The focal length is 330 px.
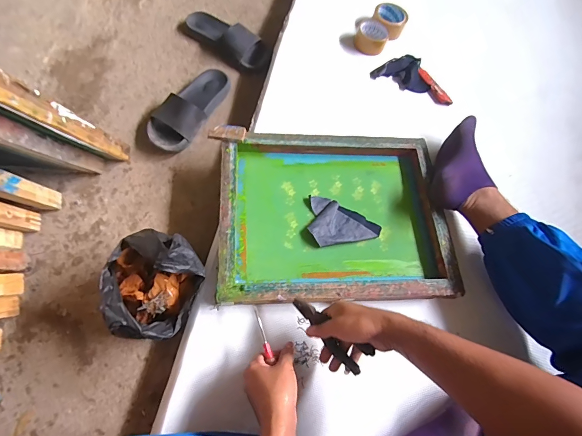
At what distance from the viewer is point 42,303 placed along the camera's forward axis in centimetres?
62.3

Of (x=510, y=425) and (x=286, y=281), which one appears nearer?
(x=510, y=425)

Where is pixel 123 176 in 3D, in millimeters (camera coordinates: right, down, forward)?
(-381, -95, 752)

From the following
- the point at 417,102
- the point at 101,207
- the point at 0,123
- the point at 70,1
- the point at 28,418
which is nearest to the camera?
the point at 0,123

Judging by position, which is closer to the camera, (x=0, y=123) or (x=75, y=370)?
(x=0, y=123)

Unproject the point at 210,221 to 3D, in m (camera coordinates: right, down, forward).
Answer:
(-0.176, 0.007, 0.724)

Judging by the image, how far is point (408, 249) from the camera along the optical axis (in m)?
0.680

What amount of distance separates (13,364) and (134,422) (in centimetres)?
23.9

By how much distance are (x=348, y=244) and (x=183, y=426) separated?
419mm

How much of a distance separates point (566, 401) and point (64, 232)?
834mm

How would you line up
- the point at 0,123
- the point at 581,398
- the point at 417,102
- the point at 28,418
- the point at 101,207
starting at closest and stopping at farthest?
the point at 581,398 < the point at 0,123 < the point at 28,418 < the point at 101,207 < the point at 417,102

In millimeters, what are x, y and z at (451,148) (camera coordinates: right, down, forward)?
(334, -145, 690)

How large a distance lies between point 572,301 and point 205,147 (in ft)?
2.467

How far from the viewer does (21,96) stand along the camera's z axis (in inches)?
17.39

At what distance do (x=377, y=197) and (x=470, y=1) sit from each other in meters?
0.973

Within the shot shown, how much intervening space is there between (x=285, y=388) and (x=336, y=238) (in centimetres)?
29.5

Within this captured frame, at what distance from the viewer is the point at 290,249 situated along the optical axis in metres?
0.650

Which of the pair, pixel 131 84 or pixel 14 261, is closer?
pixel 14 261

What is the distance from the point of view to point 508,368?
0.363 m

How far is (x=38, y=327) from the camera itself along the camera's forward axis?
2.009 ft

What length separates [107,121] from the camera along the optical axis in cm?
79.3

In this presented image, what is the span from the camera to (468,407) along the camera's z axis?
0.386 metres

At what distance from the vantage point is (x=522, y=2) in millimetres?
1071
